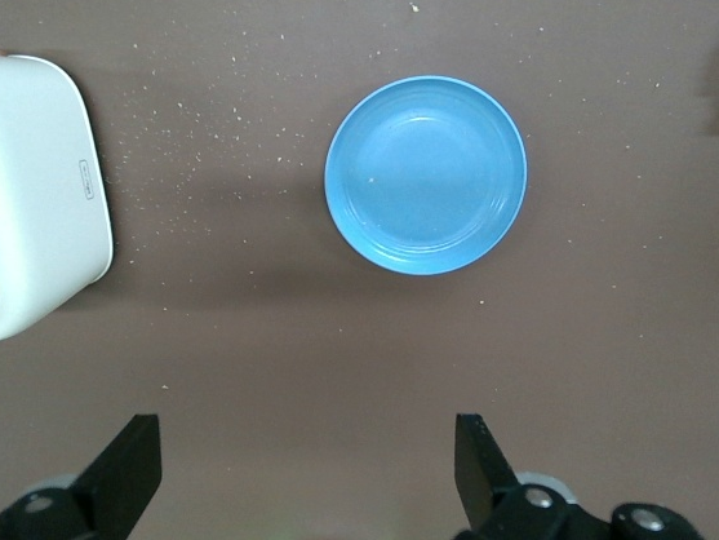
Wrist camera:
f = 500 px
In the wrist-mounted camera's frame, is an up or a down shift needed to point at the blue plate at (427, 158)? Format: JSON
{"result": "up"}

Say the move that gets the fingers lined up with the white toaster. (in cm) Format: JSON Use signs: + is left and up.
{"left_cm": 23.6, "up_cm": 5.2}

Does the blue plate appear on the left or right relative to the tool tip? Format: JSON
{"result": "right"}

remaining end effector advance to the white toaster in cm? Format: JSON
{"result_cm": 21.7}

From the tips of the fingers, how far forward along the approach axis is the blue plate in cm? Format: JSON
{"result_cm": 34.7}

